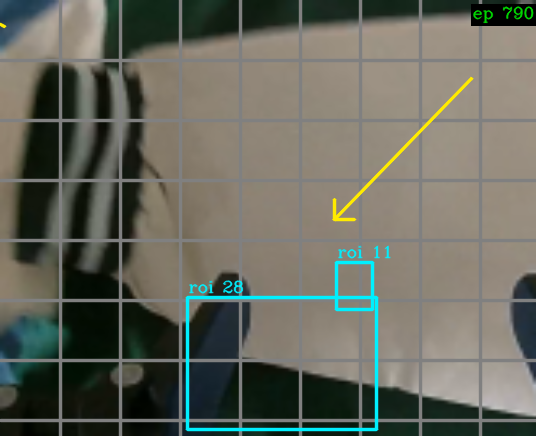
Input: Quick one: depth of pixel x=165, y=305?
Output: 22.4cm.
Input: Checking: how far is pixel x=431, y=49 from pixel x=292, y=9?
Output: 7.6cm.
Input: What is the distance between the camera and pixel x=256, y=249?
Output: 21.4cm.
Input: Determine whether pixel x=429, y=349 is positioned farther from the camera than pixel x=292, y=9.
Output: Nope.
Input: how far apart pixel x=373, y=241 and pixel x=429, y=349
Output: 5.4cm.
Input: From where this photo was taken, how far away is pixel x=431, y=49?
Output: 20.0cm.
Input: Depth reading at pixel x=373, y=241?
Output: 19.9cm.
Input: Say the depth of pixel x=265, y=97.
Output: 22.0cm.
